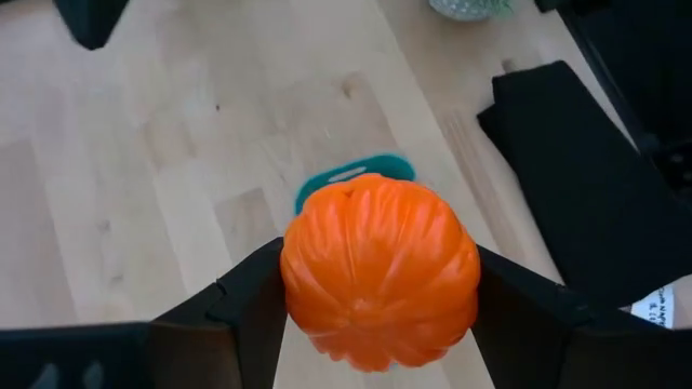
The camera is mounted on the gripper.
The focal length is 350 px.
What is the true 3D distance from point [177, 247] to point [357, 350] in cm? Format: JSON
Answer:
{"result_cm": 28.6}
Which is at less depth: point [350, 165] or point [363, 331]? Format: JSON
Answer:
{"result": "point [363, 331]"}
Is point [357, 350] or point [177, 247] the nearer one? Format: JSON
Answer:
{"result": "point [357, 350]"}
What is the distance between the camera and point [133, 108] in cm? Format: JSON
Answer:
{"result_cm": 34.3}
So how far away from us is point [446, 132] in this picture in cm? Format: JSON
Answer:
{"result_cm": 35.2}
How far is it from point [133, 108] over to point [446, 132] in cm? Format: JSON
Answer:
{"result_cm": 31.2}
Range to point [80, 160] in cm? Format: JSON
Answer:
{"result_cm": 33.0}
